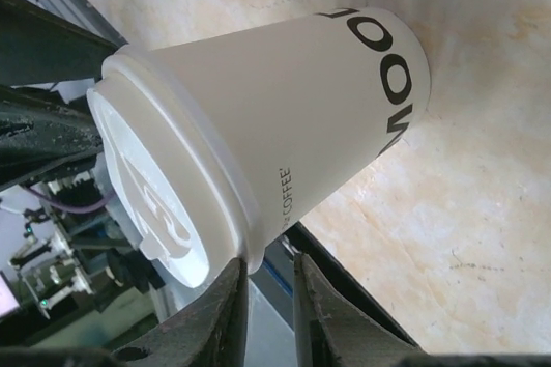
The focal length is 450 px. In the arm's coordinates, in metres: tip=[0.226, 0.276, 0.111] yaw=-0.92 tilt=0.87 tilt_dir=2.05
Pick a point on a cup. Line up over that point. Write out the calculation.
Cup: at (245, 117)
Where the gripper would land: (448, 148)
Offset right in the image ~ -0.020 m
Offset up in the image ~ 0.044 m
Image right, in the arm's axes = (cos(yaw), sin(yaw)) = (cos(-0.92), sin(-0.92)) = (0.606, -0.796)
Image up, in the arm's axes = (-sin(yaw), cos(yaw)) = (0.796, 0.606)
Move = offset right * image right + offset up * image up = -0.020 * (0.606, -0.796) + 0.044 * (0.796, 0.606) = (0.023, 0.043) m
Target = tip + move = (0.226, 0.276) + (0.023, 0.043) = (0.249, 0.319) m
Distance to move = sqrt(0.023**2 + 0.043**2) = 0.049 m
Lined up before moving (within 0.02 m)? 0.049 >= 0.02, so no
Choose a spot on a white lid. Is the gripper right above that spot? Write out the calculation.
White lid: at (175, 193)
Where the gripper would land: (448, 148)
Offset right in the image ~ -0.018 m
Offset up in the image ~ 0.030 m (measured parallel to the ground, though from here the point appears below the landing spot)
Image right, in the arm's axes = (cos(yaw), sin(yaw)) = (cos(-0.92), sin(-0.92)) = (0.606, -0.796)
Image up, in the arm's axes = (-sin(yaw), cos(yaw)) = (0.796, 0.606)
Move = offset right * image right + offset up * image up = -0.018 * (0.606, -0.796) + 0.030 * (0.796, 0.606) = (0.013, 0.033) m
Target = tip + move = (0.226, 0.276) + (0.013, 0.033) = (0.239, 0.309) m
Distance to move = sqrt(0.013**2 + 0.033**2) = 0.035 m
Lined up (within 0.02 m)? 0.035 >= 0.02, so no
